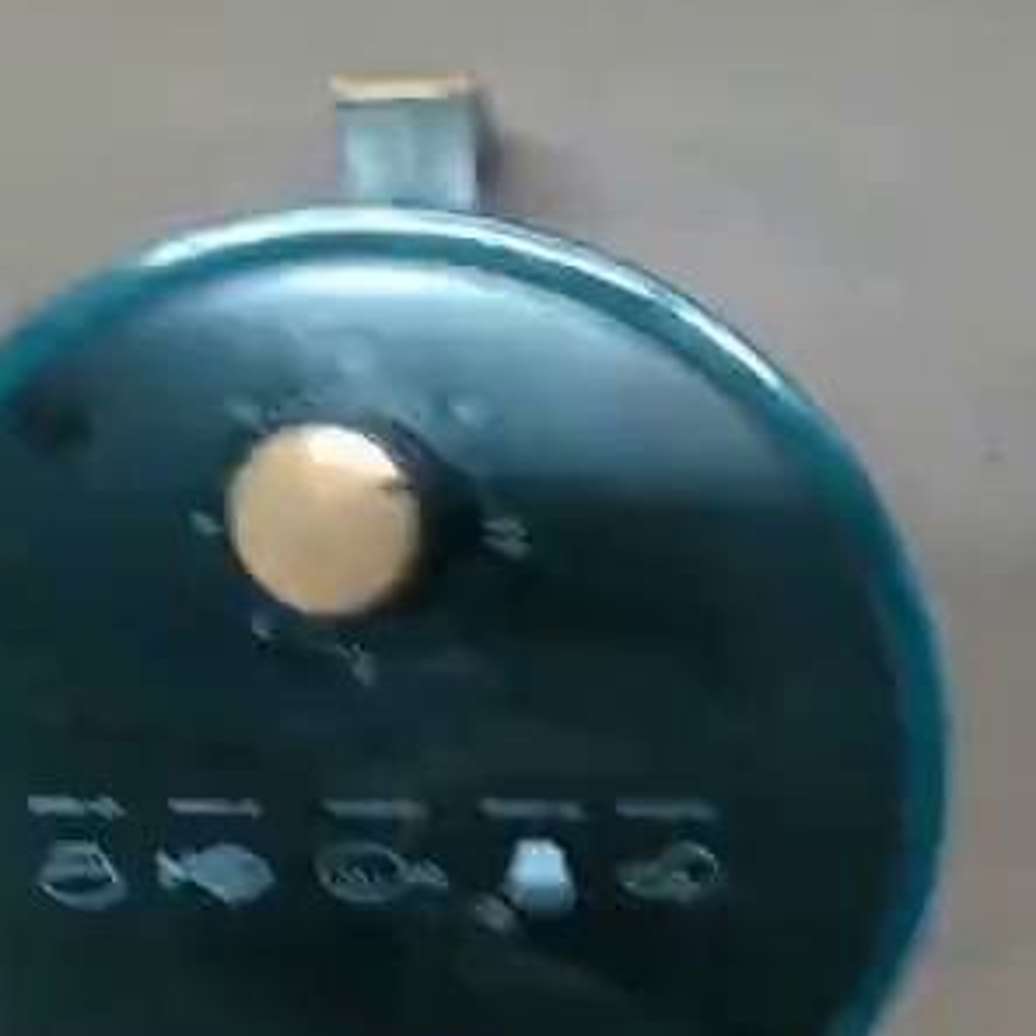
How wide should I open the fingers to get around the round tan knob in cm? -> roughly 3.1 centimetres
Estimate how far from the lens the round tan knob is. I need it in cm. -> roughly 21.7 centimetres
